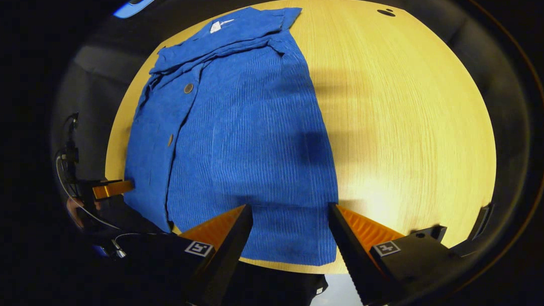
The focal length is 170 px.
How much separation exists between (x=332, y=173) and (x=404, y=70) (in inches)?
8.36

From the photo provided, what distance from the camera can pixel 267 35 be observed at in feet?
0.708

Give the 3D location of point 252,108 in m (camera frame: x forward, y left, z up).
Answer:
(0.196, 0.026, 0.064)

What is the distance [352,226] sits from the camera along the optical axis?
0.319ft

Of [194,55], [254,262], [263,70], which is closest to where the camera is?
[254,262]

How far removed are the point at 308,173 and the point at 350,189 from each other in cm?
4.8

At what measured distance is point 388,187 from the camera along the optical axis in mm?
135

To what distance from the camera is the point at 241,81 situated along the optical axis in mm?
213

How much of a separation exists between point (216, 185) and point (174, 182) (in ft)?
0.275

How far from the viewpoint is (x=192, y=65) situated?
0.250 m

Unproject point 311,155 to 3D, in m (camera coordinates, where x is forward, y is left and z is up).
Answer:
(0.164, -0.041, -0.003)

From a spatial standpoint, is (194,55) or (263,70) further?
(194,55)

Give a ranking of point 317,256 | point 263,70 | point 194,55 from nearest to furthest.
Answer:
point 317,256
point 263,70
point 194,55

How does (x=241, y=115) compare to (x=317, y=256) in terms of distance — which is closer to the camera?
(x=317, y=256)

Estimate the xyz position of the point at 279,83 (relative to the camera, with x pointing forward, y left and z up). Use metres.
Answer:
(0.191, -0.008, 0.102)

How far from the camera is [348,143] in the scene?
15.8 cm

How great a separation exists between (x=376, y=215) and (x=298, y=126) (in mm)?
142

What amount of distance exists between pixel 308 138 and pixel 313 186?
0.058 meters

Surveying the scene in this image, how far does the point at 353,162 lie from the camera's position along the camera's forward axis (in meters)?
0.153

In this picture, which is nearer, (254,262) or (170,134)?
(254,262)

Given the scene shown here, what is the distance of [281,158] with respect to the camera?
17.2 centimetres

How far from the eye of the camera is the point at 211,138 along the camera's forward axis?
0.207 m

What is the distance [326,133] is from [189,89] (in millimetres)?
253
